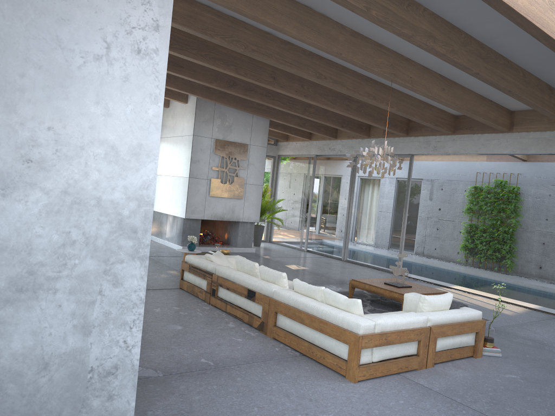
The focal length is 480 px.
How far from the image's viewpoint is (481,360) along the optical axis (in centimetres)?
521

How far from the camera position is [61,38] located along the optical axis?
5.94ft

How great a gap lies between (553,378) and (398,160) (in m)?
6.90

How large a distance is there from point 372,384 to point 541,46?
4657 millimetres

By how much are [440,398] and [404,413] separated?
0.53 meters

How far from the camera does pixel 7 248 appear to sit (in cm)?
177

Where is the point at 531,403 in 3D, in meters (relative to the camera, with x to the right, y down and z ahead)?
(2.19, 1.69, 4.14)

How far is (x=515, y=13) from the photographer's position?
14.7 ft

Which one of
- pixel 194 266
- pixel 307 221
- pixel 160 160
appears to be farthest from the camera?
pixel 307 221

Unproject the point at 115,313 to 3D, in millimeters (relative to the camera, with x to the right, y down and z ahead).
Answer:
(-682, 445, 2020)

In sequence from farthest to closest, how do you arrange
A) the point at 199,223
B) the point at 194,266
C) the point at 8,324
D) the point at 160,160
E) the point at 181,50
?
1. the point at 160,160
2. the point at 199,223
3. the point at 181,50
4. the point at 194,266
5. the point at 8,324

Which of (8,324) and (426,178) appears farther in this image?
(426,178)

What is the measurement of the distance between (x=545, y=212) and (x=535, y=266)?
142 cm

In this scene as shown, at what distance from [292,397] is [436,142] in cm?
771

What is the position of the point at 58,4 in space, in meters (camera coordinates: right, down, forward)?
(-0.82, -0.76, 1.79)

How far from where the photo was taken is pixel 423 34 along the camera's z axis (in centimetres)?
548

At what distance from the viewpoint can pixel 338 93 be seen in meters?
9.46

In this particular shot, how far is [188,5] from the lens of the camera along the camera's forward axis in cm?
630

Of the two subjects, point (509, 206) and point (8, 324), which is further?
point (509, 206)

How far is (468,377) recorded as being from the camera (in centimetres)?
462

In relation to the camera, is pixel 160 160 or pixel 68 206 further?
pixel 160 160

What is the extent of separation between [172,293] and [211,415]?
3664mm

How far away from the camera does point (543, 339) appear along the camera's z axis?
641 cm
